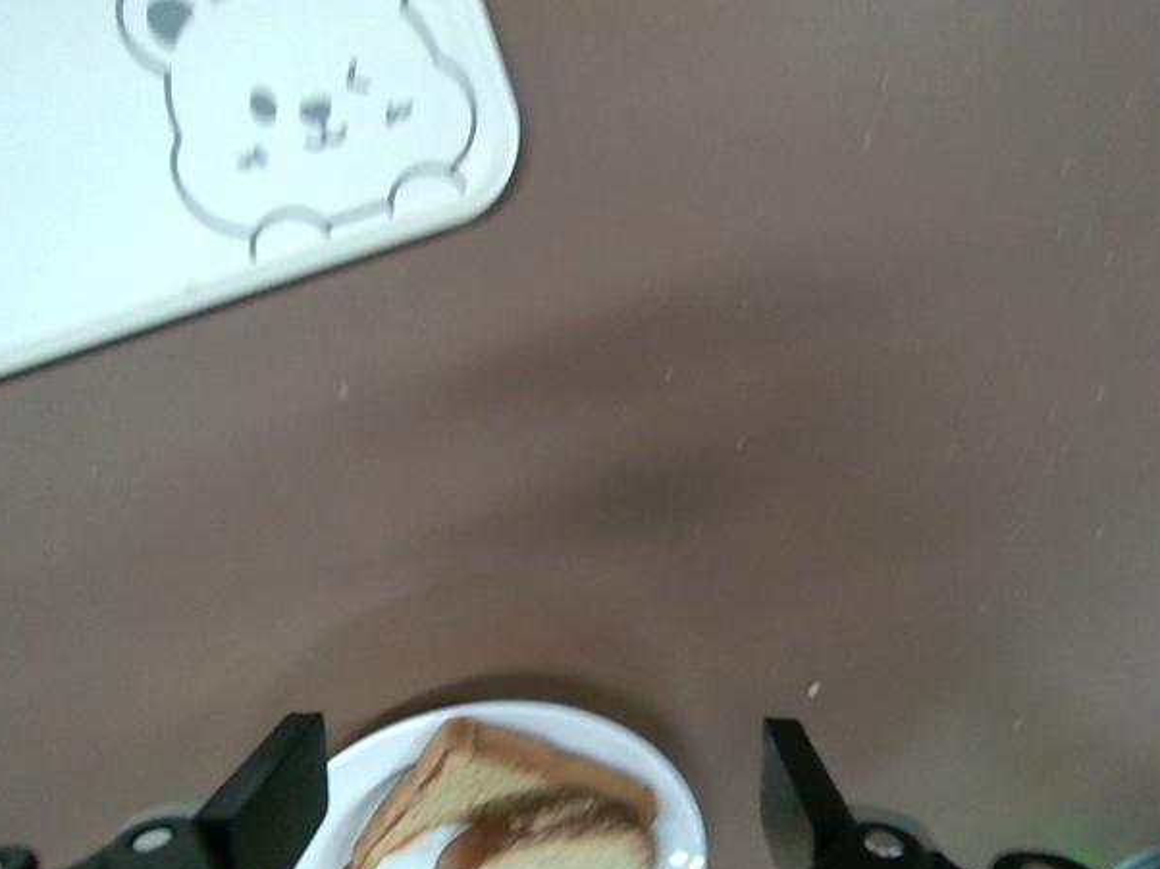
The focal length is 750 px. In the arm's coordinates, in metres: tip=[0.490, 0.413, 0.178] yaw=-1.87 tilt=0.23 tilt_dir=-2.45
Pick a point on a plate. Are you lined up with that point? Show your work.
Plate: pixel (367, 769)
Spot straight below the gripper: (492, 502)
Error right in the image ≈ -0.063 m
Error up in the image ≈ -0.112 m
Image right, in the arm's axes = (cos(yaw), sin(yaw)) = (cos(-1.87), sin(-1.87)) = (-0.295, -0.956)
Image up, in the arm's axes = (-sin(yaw), cos(yaw)) = (0.956, -0.295)
Move = error right · image right + error up · image up = -0.063 · (-0.295, -0.956) + (-0.112) · (0.956, -0.295) = (-0.088, 0.093) m
Goal = tip + move = (0.490, 0.413) + (-0.088, 0.093) = (0.402, 0.506) m
Distance to move = √((-0.088)² + 0.093²) = 0.128 m
Lined up (within 0.02 m)? 0.128 ≥ 0.02, so no
